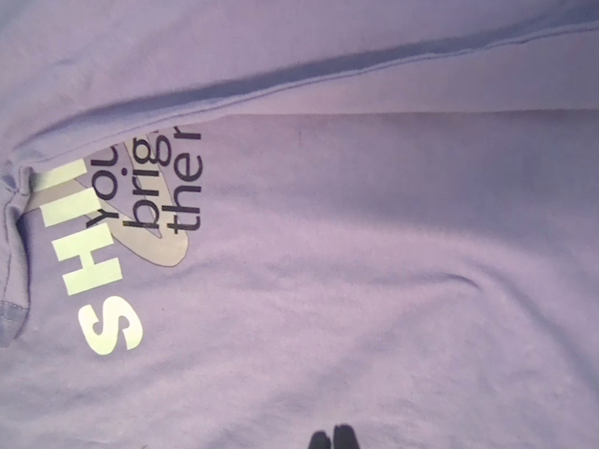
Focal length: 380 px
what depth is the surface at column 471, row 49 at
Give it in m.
0.149 m
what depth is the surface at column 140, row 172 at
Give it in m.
0.181 m
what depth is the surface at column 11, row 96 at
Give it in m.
0.186 m
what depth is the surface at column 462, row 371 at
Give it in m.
0.161 m
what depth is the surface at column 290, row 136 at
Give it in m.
0.166 m
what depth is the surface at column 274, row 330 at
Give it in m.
0.177 m
